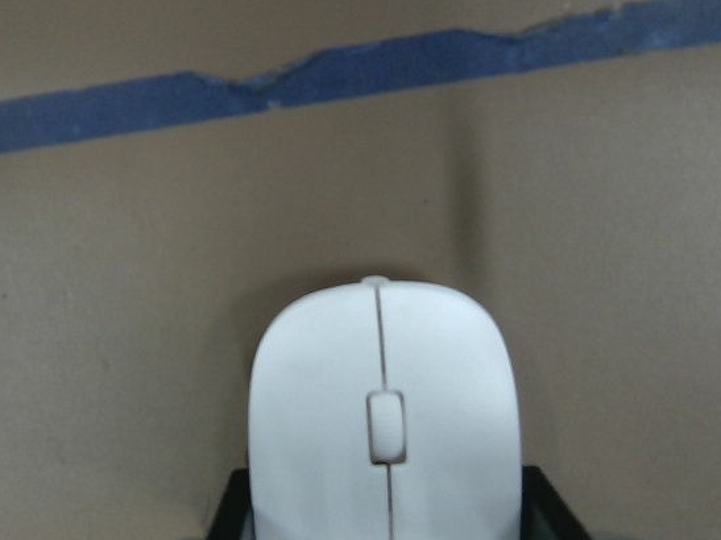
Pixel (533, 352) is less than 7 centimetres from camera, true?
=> no
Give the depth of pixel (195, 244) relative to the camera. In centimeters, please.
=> about 13.1 centimetres
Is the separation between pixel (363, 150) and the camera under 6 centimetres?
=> no
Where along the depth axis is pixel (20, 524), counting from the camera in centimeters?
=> about 14.9 centimetres
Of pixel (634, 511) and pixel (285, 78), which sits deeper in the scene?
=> pixel (634, 511)
